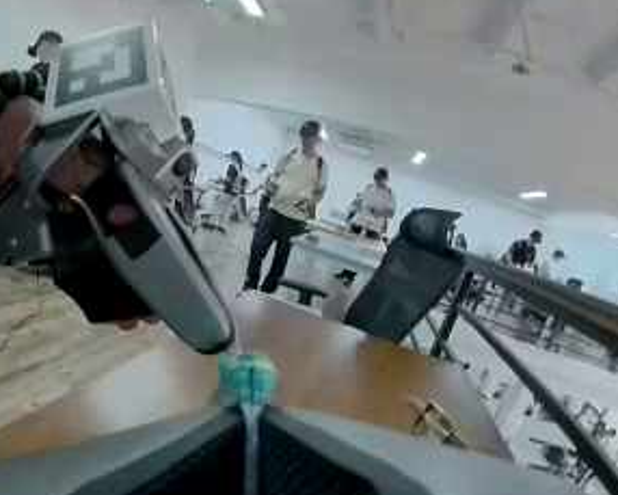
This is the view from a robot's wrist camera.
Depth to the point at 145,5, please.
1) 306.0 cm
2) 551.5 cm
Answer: 1) 306.0 cm
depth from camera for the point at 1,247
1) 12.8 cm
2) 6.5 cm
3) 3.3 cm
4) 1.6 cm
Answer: 1) 12.8 cm
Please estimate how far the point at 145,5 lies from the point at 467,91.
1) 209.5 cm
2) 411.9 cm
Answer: 2) 411.9 cm
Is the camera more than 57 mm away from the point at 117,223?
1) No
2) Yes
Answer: 2) Yes
